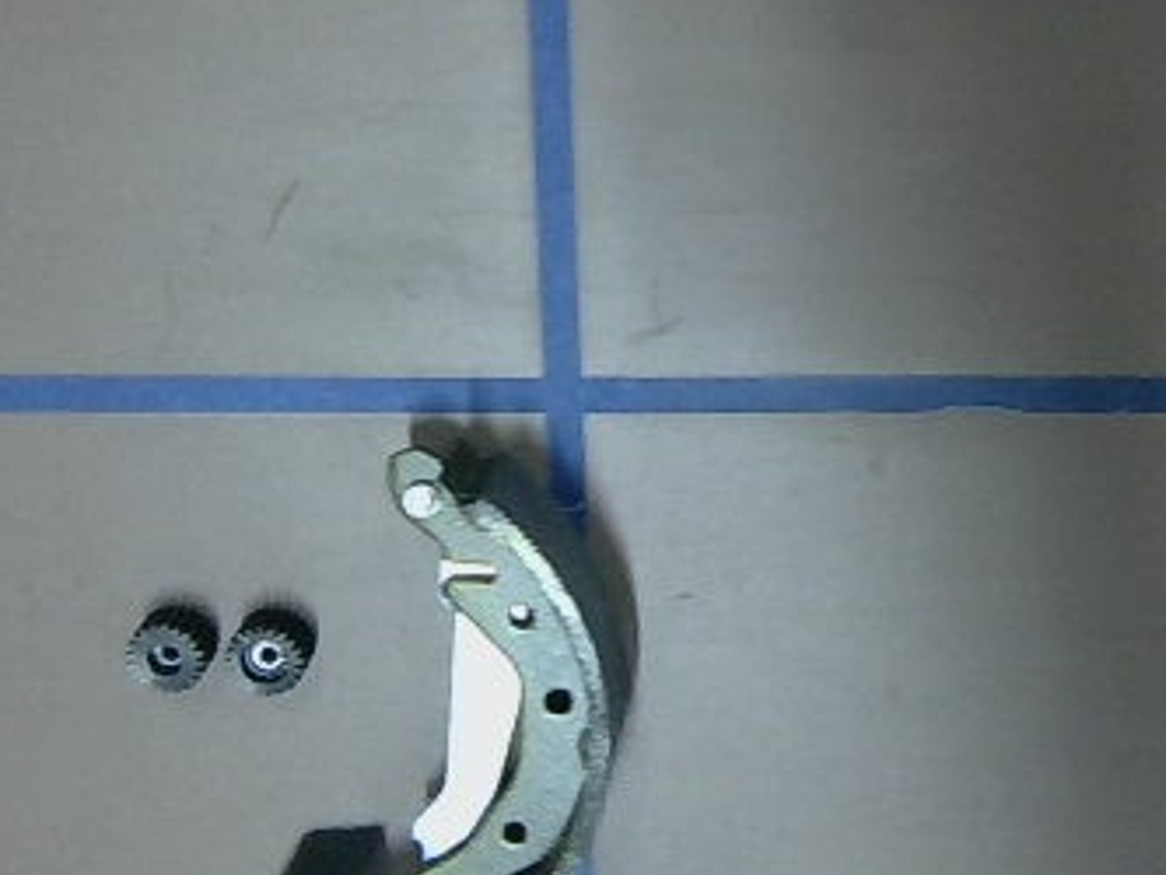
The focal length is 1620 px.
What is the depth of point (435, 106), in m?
0.408
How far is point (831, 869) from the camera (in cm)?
46.6
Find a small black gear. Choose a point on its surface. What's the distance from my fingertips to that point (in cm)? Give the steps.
Where the fingertips would meet: pixel (877, 854), depth ≈ 16.0 cm
Small black gear: pixel (169, 649), depth ≈ 44.6 cm
Ahead = object depth - fingertip depth = 44.6 - 16.0 = 28.6 cm
Right of the fingertips ≈ -17.2 cm
Down from the fingertips ≈ 4.6 cm
Straight-line distance = sqrt(ahead^2 + right^2 + down^2) = sqrt(28.6^2 + (-17.2)^2 + 4.6^2) = 33.7 cm
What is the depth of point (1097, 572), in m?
0.440
